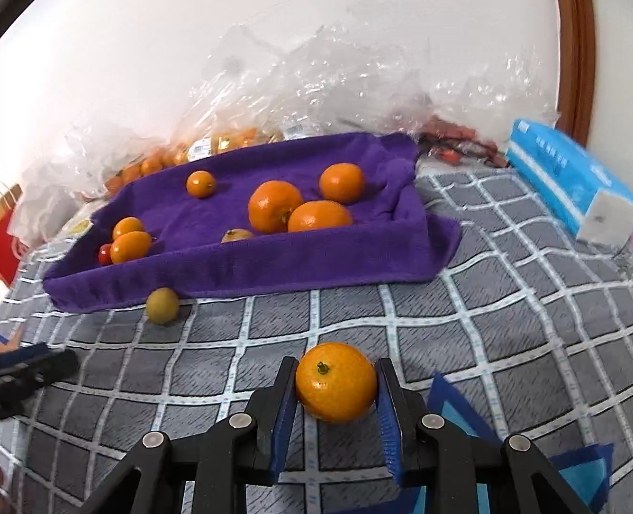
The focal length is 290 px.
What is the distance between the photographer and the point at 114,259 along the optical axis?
0.213 metres

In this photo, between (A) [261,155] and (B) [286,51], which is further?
(B) [286,51]

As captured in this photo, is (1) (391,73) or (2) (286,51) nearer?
(1) (391,73)

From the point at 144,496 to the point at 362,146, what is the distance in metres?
0.327

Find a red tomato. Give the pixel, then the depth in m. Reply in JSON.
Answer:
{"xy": [105, 253], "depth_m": 0.226}

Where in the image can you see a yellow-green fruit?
[236, 235]

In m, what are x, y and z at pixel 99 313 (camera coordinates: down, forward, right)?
(0.040, 0.194, -0.185)

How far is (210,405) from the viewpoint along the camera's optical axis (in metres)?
0.124

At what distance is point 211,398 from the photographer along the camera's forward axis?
0.128 meters

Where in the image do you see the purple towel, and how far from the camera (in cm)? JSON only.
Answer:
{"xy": [260, 263], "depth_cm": 17.4}

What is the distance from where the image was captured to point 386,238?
6.43 inches

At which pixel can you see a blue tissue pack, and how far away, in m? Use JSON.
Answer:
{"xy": [573, 182], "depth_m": 0.169}

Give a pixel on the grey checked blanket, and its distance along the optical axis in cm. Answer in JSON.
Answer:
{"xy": [496, 311], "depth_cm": 13.7}

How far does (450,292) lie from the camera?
0.161 m

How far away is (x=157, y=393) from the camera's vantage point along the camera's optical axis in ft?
0.439

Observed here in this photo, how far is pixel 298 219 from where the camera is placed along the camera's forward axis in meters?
0.183

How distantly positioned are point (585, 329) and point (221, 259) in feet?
0.744

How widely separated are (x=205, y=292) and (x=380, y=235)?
4.65 inches

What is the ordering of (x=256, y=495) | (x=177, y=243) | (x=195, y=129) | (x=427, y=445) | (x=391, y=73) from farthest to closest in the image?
(x=195, y=129)
(x=391, y=73)
(x=177, y=243)
(x=256, y=495)
(x=427, y=445)

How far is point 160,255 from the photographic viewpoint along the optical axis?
6.90 inches

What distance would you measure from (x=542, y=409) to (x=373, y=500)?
8.7 centimetres

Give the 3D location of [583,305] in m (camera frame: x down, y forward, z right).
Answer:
(0.024, 0.123, 0.166)
